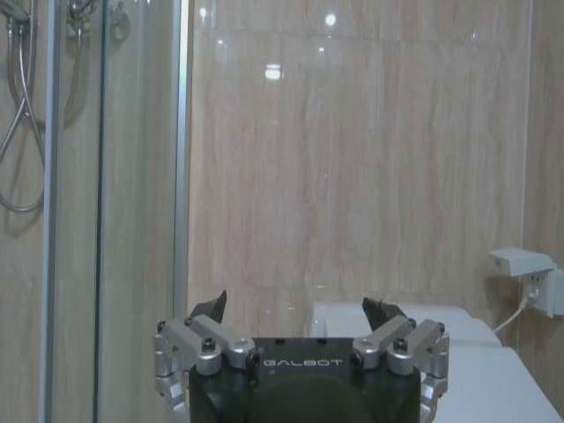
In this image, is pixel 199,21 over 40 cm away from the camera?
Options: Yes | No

Yes

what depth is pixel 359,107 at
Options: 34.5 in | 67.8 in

34.5 in

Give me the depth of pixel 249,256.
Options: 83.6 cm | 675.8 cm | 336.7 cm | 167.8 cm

83.6 cm

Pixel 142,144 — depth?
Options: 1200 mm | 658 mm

658 mm

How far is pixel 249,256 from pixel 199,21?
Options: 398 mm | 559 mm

559 mm

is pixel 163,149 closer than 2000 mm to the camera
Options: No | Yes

Yes

